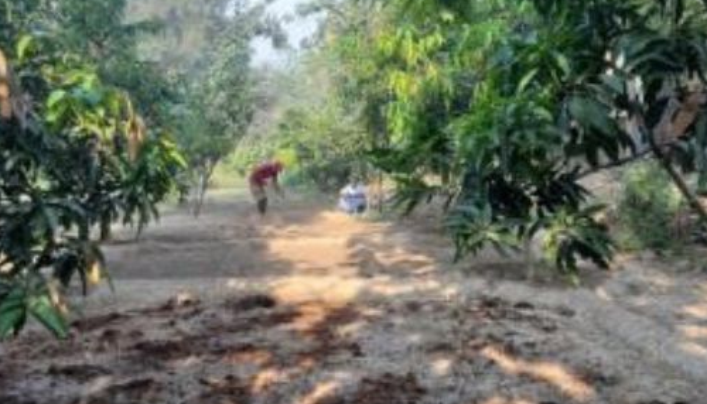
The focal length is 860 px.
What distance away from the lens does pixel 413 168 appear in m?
4.08

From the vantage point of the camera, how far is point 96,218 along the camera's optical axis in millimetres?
3975

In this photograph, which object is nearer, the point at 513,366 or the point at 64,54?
the point at 64,54

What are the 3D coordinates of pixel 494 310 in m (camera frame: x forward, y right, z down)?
(9.96, 1.60, 1.24)

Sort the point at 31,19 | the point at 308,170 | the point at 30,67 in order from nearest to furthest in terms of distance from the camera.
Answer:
the point at 30,67, the point at 31,19, the point at 308,170

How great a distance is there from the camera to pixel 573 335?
29.3 ft

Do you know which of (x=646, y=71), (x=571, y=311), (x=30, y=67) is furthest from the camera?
(x=571, y=311)

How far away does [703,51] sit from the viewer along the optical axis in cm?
367

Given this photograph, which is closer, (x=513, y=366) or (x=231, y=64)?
(x=513, y=366)

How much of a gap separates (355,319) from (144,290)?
11.3ft

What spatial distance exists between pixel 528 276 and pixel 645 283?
1463 mm

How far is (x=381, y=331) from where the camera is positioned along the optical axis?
9182 millimetres

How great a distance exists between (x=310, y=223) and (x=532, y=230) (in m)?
15.6

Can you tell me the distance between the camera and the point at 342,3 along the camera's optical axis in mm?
29577

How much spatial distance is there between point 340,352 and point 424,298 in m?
2.50

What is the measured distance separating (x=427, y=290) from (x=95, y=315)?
418 cm

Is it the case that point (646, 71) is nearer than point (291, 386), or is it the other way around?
point (646, 71)

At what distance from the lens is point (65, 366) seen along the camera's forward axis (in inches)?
319

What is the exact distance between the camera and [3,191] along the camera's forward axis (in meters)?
3.59

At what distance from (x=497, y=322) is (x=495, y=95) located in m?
6.01

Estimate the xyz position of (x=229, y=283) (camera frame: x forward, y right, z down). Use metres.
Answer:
(11.96, -1.73, 1.14)

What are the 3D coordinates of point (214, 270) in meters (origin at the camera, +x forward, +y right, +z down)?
(13.10, -2.14, 1.05)

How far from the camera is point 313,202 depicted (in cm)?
2490
